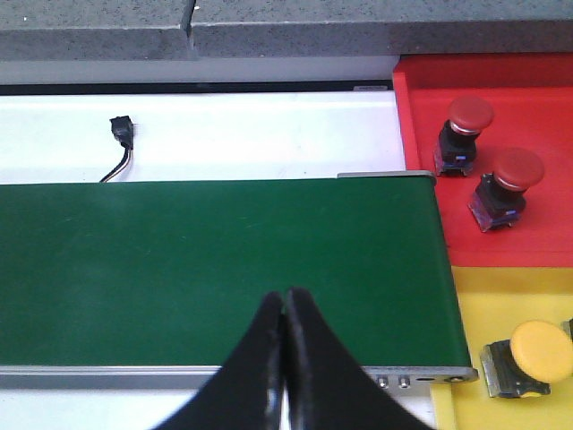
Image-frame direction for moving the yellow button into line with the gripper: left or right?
Left
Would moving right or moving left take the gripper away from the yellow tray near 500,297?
Left
